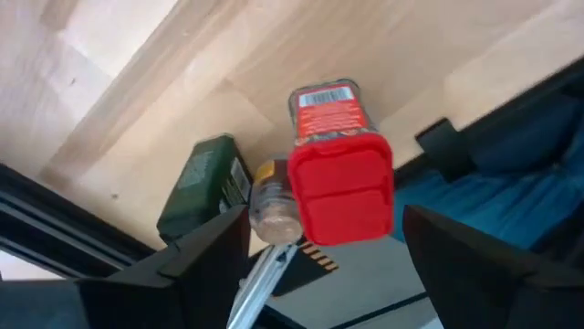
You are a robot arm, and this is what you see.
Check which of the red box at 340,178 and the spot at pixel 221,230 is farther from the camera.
The red box at 340,178
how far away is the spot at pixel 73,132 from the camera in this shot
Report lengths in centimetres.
21 cm
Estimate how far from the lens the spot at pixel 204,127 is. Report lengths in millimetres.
212 mm
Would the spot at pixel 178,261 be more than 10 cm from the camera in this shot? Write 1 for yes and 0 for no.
0
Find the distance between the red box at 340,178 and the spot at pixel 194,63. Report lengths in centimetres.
12 cm
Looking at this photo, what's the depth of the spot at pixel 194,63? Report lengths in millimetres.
185 mm
